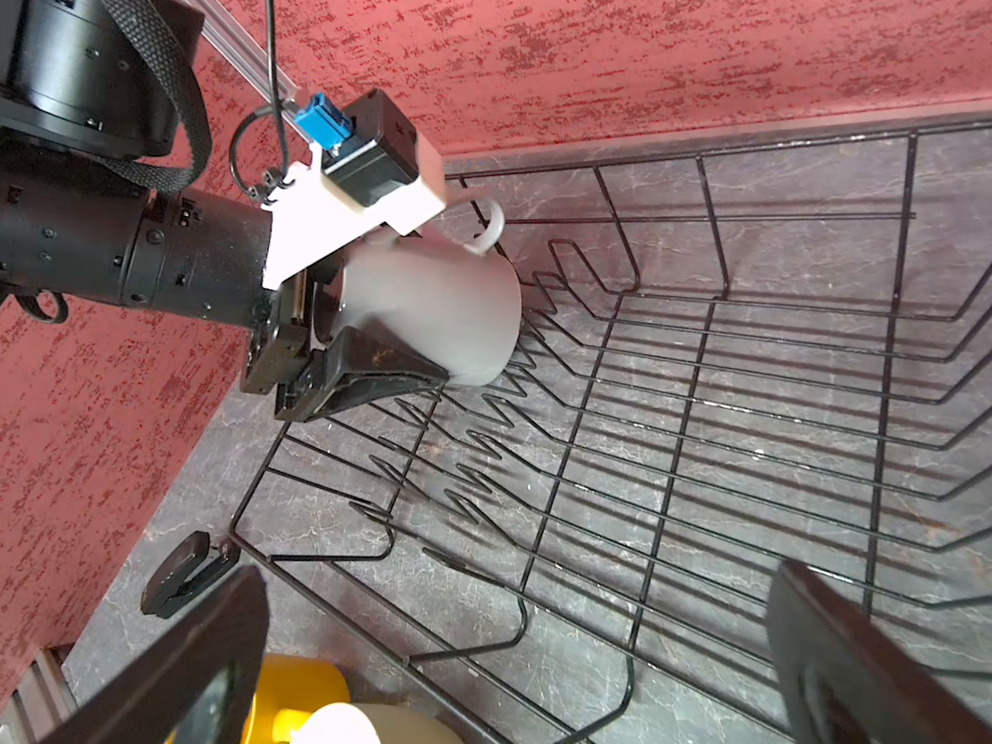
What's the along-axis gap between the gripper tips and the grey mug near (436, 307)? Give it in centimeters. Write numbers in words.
nineteen centimetres

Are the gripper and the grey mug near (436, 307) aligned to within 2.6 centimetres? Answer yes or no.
no

